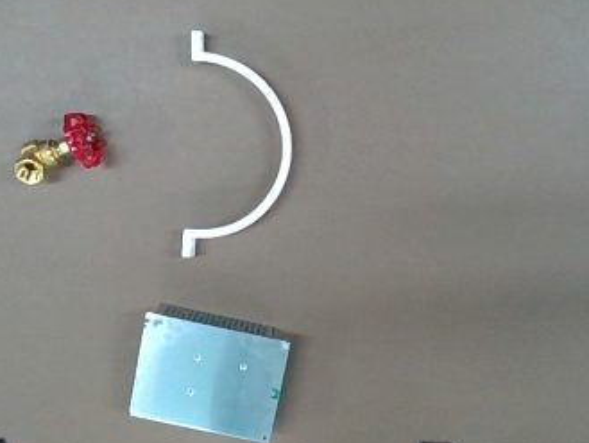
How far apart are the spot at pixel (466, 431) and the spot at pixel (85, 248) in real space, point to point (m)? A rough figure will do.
0.40m
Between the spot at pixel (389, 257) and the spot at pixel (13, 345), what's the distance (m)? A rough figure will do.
0.36m
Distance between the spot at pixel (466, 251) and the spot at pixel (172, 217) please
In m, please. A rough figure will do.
0.27m
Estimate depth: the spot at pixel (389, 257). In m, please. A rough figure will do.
0.64m
